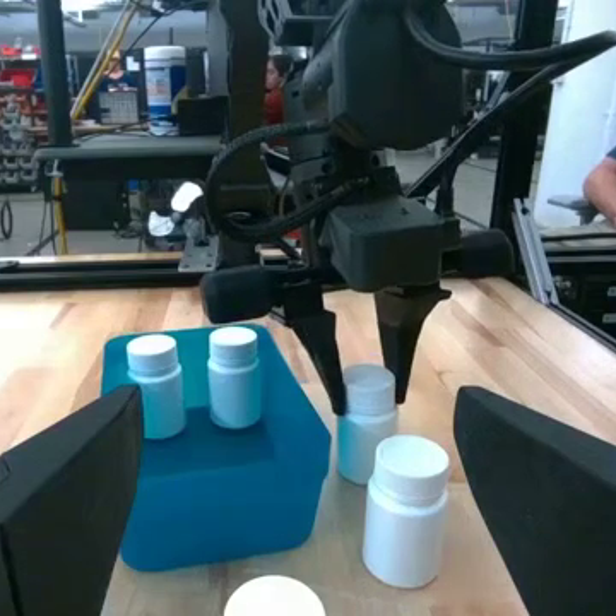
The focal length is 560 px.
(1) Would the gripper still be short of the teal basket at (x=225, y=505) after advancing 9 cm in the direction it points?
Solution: yes
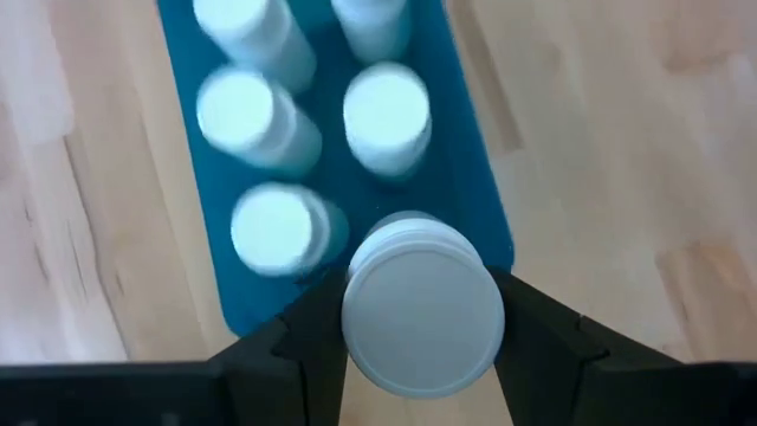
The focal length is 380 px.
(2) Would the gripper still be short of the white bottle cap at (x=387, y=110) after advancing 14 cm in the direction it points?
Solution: no
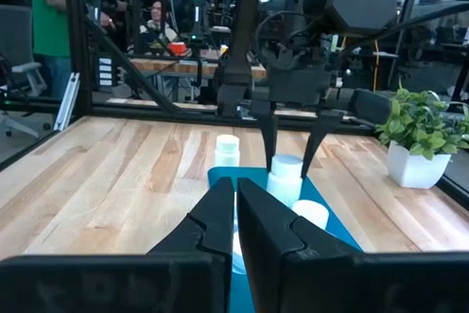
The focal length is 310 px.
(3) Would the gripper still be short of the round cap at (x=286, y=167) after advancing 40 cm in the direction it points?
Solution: no
